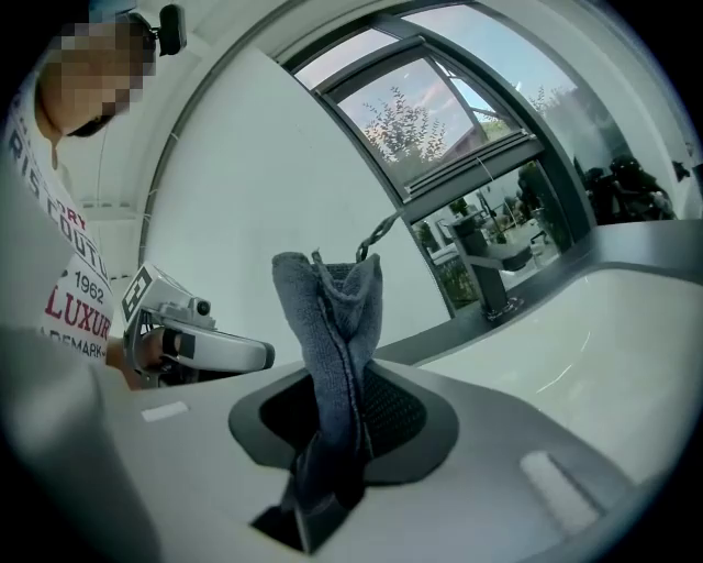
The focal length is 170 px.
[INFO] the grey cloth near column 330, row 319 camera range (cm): 9
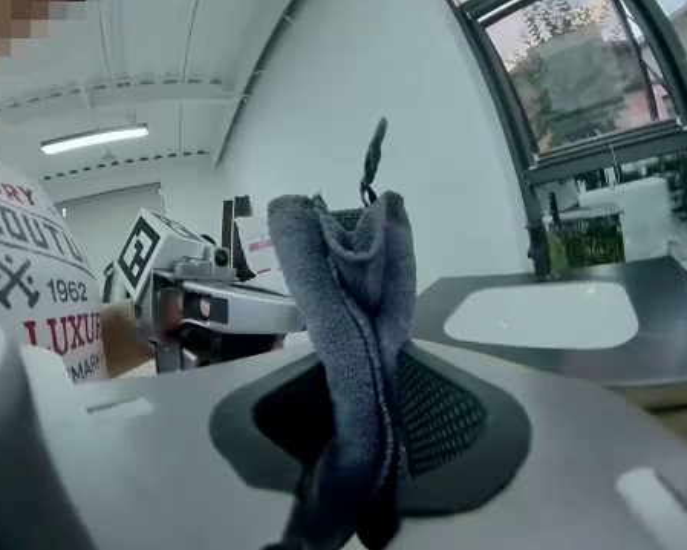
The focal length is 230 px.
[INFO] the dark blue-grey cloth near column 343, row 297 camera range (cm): 9
